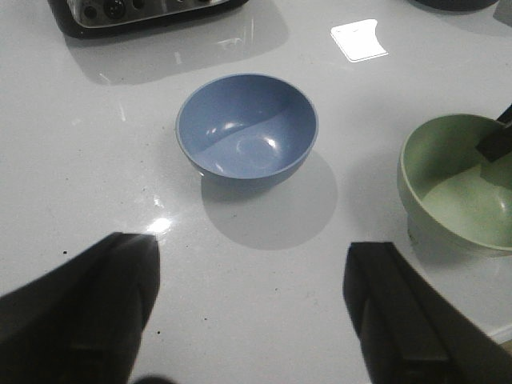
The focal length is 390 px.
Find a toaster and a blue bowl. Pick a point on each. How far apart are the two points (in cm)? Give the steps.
Toaster: pixel (82, 19), depth: about 50.0 cm
Blue bowl: pixel (248, 127), depth: about 43.2 cm
Gap across the image: about 25.5 cm
Depth gap = 50.0 - 43.2 = 6.8 cm
Straight-line distance = sqrt(gap across the image^2 + depth gap^2) = sqrt(25.5^2 + 6.8^2) = 26.4 cm
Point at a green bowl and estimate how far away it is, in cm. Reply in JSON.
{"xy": [456, 194], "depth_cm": 37.5}
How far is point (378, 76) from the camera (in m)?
0.49
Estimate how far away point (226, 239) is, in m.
0.36
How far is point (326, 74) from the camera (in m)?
0.49
